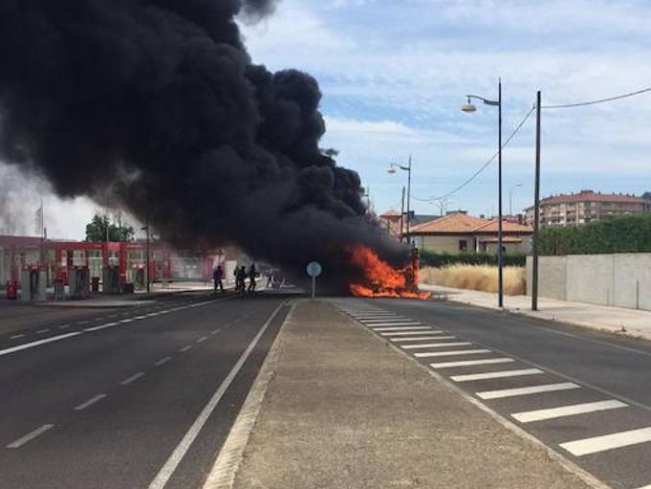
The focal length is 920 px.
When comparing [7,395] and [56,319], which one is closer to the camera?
[7,395]

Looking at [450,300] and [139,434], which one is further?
[450,300]

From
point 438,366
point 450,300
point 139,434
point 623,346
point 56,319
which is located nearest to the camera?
point 139,434

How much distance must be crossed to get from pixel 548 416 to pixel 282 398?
2920 millimetres

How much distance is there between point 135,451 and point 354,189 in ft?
181

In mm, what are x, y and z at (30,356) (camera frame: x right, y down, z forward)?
(-5415, 2071, 17241)

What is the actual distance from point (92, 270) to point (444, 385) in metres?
67.6

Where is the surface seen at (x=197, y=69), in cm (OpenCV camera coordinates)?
(-609, -834, 4525)

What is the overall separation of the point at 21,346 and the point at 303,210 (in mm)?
31982

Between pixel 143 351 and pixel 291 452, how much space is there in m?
11.4

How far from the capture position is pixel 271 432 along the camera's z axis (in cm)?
798

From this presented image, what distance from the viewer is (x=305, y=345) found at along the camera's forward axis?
17080 millimetres

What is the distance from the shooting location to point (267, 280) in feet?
239

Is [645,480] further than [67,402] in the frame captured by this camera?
No

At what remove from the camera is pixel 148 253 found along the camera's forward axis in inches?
2290

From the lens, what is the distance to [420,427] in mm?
8278

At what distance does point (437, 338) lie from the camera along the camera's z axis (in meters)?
20.7

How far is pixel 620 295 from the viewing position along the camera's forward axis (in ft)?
113

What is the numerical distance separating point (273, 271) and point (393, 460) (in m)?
60.3

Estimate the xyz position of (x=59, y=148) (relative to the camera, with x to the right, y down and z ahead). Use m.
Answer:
(-11.87, -4.24, 42.58)

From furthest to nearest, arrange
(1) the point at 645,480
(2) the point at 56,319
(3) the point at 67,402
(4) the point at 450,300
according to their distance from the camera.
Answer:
(4) the point at 450,300
(2) the point at 56,319
(3) the point at 67,402
(1) the point at 645,480

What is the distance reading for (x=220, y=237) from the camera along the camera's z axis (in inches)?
1992

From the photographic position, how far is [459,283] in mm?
59764
